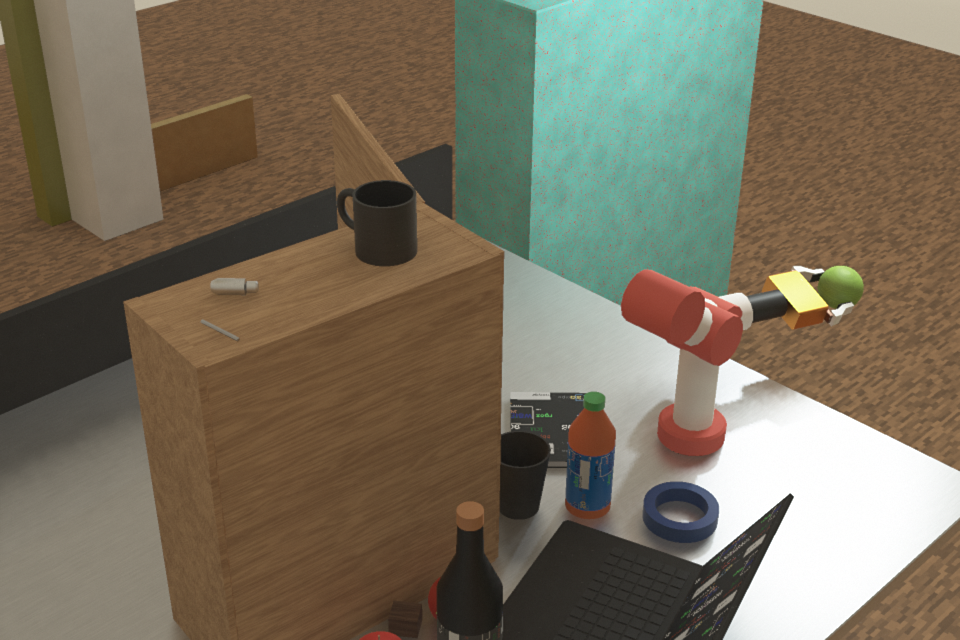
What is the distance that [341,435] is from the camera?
1.51 metres

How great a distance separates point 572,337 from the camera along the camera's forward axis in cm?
229.5

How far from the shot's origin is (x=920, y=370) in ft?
12.12

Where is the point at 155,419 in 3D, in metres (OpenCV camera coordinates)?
(-0.371, 0.114, 1.497)

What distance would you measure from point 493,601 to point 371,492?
0.21m

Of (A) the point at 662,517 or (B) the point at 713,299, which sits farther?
(B) the point at 713,299

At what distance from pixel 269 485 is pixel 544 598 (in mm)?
447

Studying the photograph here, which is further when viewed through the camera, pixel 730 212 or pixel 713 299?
pixel 730 212

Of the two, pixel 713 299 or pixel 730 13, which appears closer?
pixel 713 299

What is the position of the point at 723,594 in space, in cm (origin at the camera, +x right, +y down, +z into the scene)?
(28.9, 32.6, 155.7)

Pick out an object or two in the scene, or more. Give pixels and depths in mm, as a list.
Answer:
- plug (234,286): 1455 mm
- mug (382,225): 1497 mm

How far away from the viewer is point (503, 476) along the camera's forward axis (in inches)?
72.15

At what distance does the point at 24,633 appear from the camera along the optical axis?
5.510ft

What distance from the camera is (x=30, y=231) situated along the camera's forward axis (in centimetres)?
436.7

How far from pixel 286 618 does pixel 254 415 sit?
30.8 centimetres

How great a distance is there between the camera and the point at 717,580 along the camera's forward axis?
5.374 ft

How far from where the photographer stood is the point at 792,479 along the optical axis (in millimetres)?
1960

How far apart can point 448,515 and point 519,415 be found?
40.4cm
